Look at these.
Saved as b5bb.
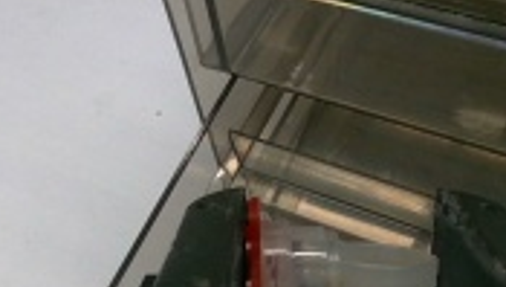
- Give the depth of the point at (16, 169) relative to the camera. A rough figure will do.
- 23 centimetres
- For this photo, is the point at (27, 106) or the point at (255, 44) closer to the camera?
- the point at (255, 44)
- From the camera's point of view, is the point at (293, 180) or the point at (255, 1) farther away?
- the point at (293, 180)
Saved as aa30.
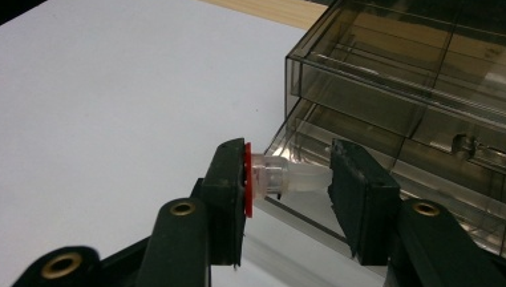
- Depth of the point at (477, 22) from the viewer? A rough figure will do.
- 20 centimetres
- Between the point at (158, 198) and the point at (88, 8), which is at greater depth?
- the point at (88, 8)
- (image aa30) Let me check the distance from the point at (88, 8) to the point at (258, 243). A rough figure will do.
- 43 centimetres
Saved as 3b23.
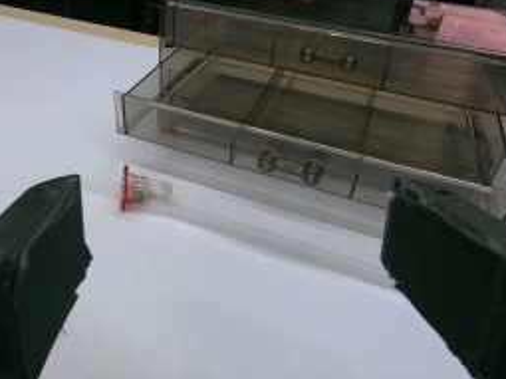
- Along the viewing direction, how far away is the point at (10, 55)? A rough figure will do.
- 43 centimetres
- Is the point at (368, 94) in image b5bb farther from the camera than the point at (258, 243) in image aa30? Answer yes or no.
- no
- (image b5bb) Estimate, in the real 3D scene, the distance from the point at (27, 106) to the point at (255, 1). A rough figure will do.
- 15 centimetres
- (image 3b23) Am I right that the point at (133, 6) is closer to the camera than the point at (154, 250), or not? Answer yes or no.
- no
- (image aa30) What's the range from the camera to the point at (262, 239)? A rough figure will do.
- 21 centimetres
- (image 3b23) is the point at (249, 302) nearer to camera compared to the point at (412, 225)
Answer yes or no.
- no
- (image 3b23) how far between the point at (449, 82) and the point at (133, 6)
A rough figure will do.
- 155 centimetres
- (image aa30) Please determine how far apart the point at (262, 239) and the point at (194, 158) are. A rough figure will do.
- 9 centimetres
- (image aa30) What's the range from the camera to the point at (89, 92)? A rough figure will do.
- 32 centimetres
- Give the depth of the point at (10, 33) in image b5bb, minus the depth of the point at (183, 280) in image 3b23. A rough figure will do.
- 5 centimetres
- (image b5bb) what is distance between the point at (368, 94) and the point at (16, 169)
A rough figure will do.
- 15 centimetres
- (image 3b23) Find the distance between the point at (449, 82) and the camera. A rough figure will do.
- 26 centimetres
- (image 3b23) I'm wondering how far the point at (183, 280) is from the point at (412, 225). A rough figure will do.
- 16 centimetres
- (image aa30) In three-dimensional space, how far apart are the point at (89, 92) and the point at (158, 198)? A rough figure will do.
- 17 centimetres
